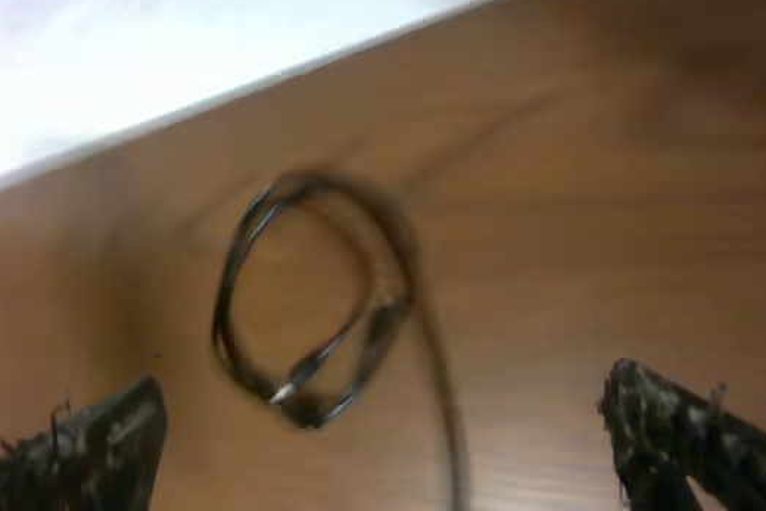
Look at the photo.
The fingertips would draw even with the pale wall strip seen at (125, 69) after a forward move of 0.282 m.
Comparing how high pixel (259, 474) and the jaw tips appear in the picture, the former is lower.
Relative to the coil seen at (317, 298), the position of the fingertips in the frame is lower.
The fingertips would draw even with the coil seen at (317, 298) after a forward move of 0.197 m.
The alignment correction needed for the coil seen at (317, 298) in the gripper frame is 0.036 m to the left and 0.090 m down.
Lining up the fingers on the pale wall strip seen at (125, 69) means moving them 0.175 m to the left and 0.044 m up.
